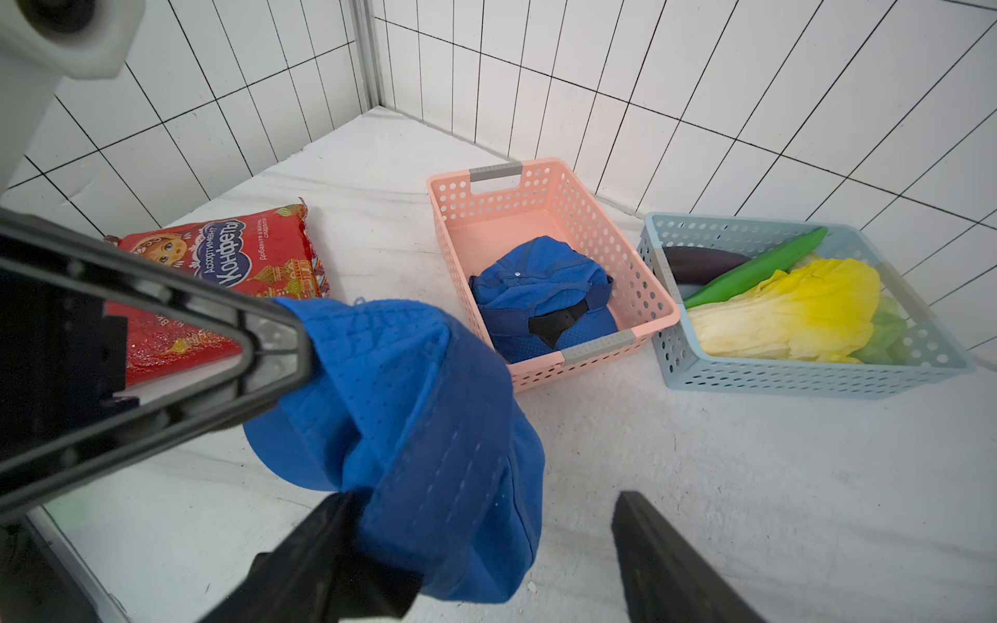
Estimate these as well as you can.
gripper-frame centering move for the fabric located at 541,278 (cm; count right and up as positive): +6.7, -6.8
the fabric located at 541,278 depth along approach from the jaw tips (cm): 33.6
